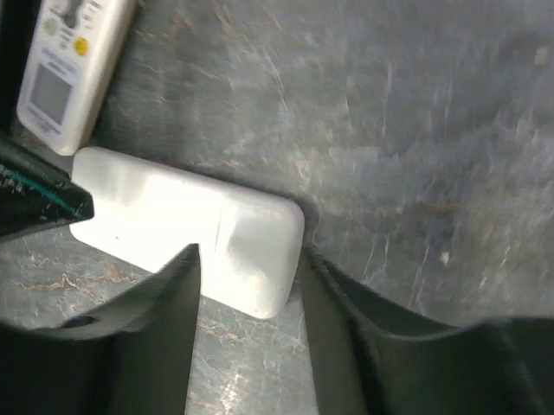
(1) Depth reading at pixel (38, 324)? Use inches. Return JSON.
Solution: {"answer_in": 10.2}
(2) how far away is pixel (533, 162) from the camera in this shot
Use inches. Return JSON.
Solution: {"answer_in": 5.2}
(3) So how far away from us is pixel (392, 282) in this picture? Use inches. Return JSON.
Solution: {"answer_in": 6.2}
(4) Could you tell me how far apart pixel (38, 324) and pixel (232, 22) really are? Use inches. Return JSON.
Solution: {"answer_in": 9.6}
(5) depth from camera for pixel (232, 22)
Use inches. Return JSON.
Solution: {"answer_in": 6.7}
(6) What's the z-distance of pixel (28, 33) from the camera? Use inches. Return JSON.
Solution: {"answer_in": 8.6}
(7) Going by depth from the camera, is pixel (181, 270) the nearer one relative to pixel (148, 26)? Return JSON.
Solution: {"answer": true}
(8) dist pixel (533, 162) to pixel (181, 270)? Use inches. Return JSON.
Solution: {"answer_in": 4.9}
